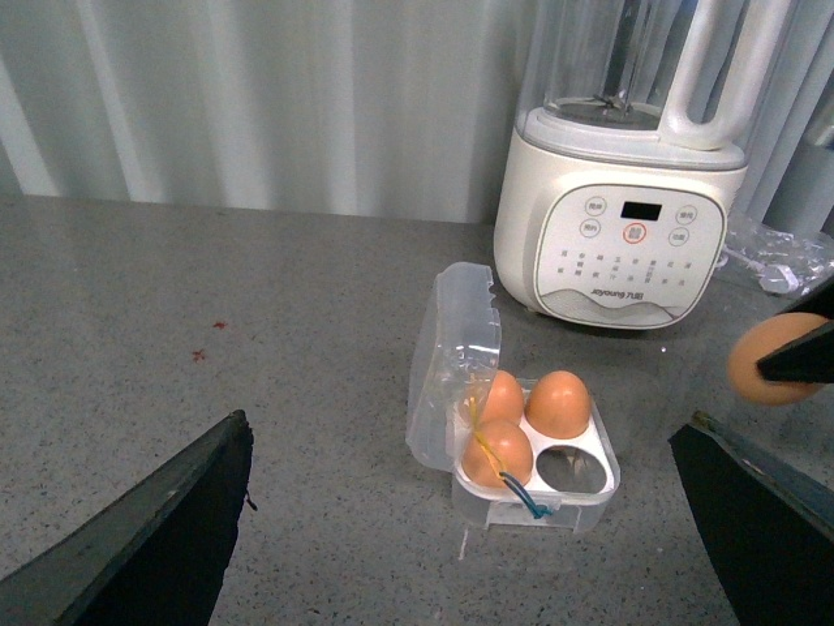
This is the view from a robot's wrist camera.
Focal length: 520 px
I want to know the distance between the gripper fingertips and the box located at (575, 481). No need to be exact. ~0.24m
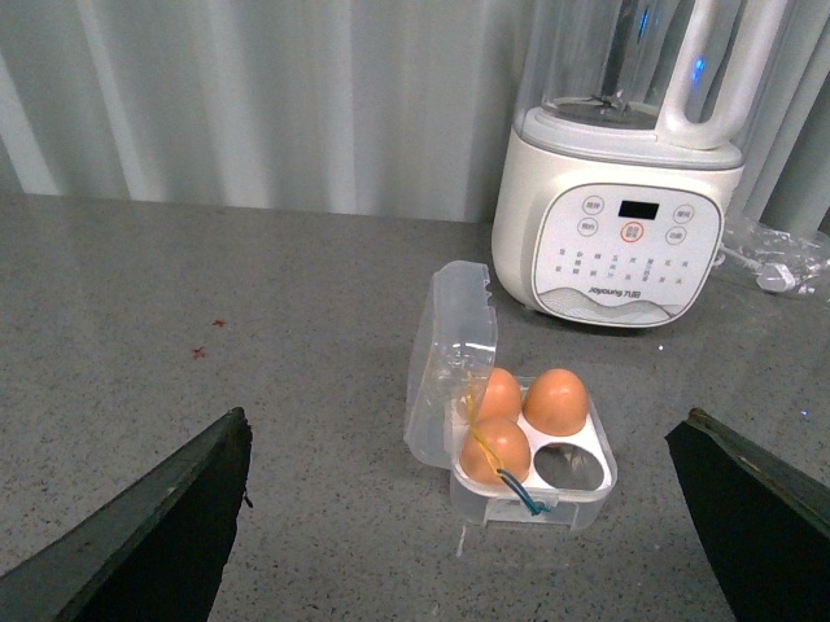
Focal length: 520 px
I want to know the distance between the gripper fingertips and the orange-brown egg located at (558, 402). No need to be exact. ~0.24m
